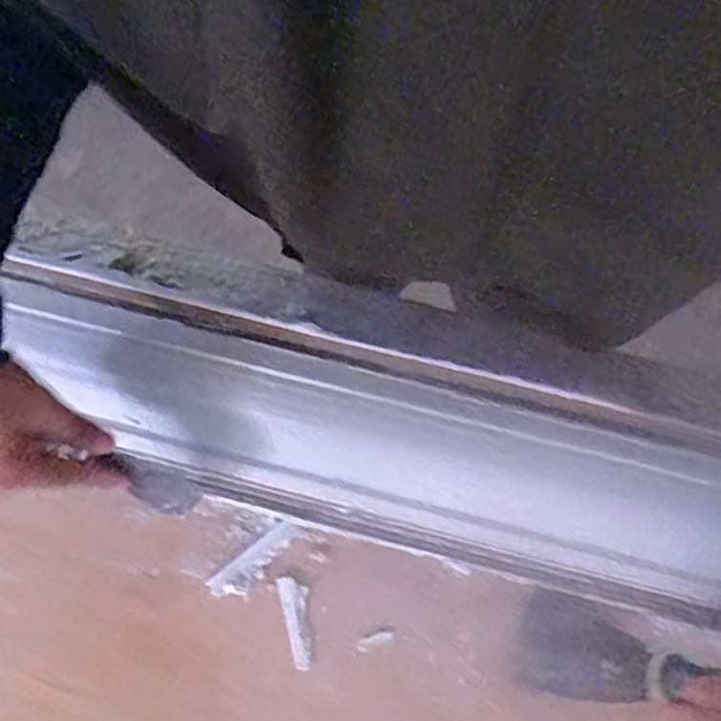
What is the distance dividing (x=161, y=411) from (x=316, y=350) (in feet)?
0.406

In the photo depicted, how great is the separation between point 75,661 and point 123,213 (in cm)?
34.8

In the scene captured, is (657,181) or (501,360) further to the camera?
(501,360)

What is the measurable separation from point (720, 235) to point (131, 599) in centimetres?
51.2

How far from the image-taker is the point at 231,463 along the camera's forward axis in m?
0.467

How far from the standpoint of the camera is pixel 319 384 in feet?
1.665

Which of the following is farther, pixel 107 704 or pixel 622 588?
pixel 107 704

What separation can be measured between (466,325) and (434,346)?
0.031 meters

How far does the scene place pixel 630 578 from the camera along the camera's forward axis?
1.493 feet

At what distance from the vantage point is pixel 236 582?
0.488 m

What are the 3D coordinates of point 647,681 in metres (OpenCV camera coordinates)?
(0.175, 0.196, 0.415)

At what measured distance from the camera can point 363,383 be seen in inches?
20.42

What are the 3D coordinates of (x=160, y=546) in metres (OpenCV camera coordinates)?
(-0.150, 0.139, 0.507)

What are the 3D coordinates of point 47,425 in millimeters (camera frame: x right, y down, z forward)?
(-165, 34, 358)

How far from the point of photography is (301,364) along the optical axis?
50.8 centimetres

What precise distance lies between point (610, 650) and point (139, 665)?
0.338 meters

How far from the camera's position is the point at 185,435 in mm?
459

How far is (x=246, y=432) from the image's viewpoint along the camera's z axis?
47.8 centimetres

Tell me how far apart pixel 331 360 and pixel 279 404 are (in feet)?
0.175

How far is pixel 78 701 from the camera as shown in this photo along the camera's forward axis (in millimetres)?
499
